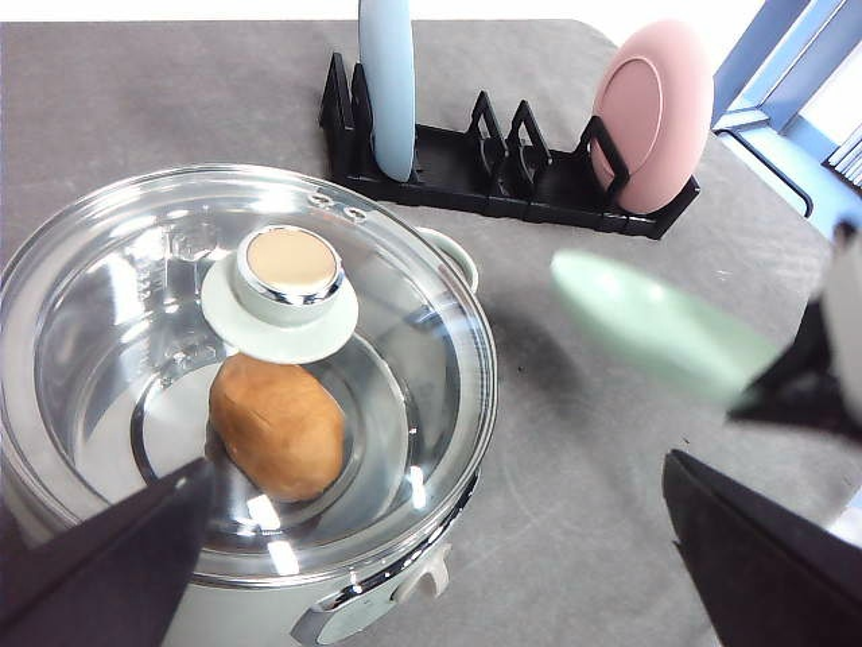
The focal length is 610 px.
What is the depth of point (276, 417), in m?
0.327
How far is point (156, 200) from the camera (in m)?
0.341
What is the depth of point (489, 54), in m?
0.904
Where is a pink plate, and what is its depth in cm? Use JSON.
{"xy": [653, 97], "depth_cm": 62.7}
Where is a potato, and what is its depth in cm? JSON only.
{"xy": [279, 423], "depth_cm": 32.6}
